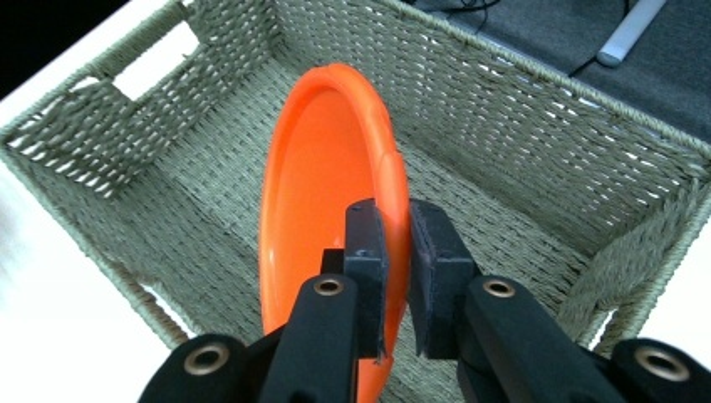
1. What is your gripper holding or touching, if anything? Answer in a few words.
An orange plate-like object
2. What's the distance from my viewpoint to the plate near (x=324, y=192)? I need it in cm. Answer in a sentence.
From the lens, the plate near (x=324, y=192) is about 20.1cm away.
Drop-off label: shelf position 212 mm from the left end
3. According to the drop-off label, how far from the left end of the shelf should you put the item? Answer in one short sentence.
It should go 212 mm from the left end.
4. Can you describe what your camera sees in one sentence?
A black two-fingered gripper has a round orange object by its rim, above an empty grey-green woven basket on a white surface.
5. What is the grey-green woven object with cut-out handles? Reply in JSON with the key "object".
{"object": "basket"}
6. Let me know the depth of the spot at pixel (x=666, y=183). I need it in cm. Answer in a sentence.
The camera sees the spot at pixel (x=666, y=183) at a depth of 22.4cm.
